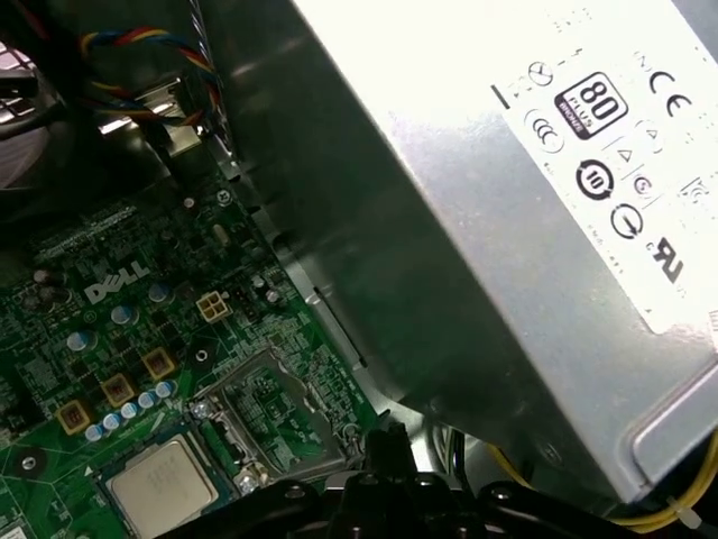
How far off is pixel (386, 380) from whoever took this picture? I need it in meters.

Maybe 0.187 meters.

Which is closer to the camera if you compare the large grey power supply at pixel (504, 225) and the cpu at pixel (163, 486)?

The nearer one is the large grey power supply.

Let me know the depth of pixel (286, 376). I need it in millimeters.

It's 194 millimeters away.

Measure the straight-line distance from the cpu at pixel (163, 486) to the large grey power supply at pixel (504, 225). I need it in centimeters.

approx 17.2 centimeters

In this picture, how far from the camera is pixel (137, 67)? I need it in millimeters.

That's 153 millimeters.

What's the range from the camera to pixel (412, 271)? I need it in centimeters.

Roughly 8.7 centimeters.

